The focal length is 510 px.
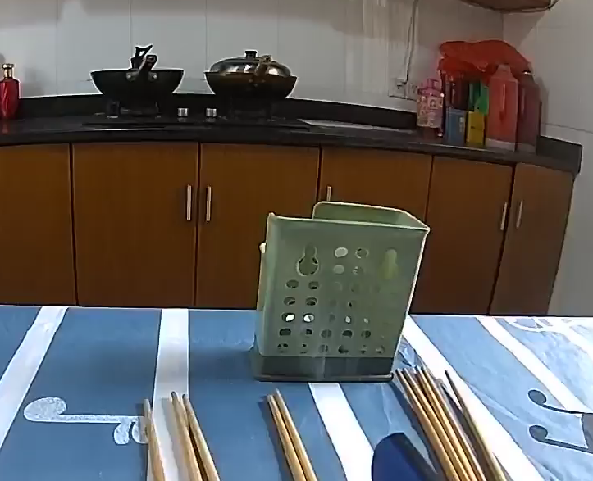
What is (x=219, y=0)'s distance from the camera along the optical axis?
74.43 inches

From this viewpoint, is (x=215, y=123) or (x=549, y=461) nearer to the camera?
(x=549, y=461)

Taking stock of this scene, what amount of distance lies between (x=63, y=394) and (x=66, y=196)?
1.169 m

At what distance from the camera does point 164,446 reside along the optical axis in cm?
31.6

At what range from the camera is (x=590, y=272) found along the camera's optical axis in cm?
182.4

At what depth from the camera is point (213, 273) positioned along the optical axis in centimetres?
159.1

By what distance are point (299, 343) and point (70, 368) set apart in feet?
0.657

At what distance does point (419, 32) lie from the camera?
2.166m

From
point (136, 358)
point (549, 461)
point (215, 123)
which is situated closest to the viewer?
point (549, 461)

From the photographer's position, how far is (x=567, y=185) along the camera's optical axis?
6.271 ft

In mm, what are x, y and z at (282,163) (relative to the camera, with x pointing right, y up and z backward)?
(-38, 238, -1556)

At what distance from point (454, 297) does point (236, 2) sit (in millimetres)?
1436

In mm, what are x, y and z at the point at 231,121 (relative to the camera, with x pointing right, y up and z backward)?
(-198, 388, -1603)

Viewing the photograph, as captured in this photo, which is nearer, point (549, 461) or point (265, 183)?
point (549, 461)

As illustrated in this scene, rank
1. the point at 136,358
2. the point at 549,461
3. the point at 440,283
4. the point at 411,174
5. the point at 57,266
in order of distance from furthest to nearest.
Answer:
the point at 440,283
the point at 411,174
the point at 57,266
the point at 136,358
the point at 549,461

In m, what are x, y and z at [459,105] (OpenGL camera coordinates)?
(0.763, 0.614, -2.162)

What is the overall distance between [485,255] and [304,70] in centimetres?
103.6

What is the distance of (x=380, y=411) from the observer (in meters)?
0.397

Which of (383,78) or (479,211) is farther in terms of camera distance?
(383,78)

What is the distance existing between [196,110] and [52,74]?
0.632m

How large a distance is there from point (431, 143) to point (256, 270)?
75.8 centimetres

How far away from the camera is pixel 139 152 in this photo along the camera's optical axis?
1.417m

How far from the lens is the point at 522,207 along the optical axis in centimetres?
186.1
